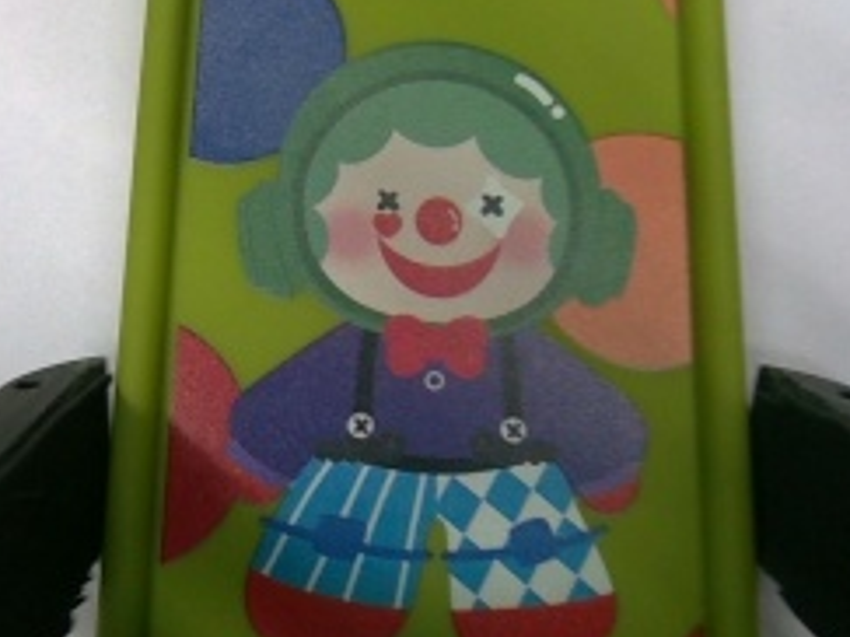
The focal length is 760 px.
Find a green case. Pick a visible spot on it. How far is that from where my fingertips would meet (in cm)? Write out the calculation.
Where the fingertips would meet: at (409, 401), depth: about 11.2 cm
Green case: at (431, 358), depth: about 7.3 cm
Ahead = object depth - fingertip depth = 7.3 - 11.2 = -3.9 cm
Right of the fingertips: about -0.1 cm
Down from the fingertips: about -0.7 cm
Distance = sqrt(ahead^2 + right^2 + down^2) = sqrt((-3.9)^2 + (-0.1)^2 + (-0.7)^2) = 4.0 cm
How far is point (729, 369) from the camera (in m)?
0.07
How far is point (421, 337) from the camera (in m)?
0.07
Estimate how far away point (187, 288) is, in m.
0.08
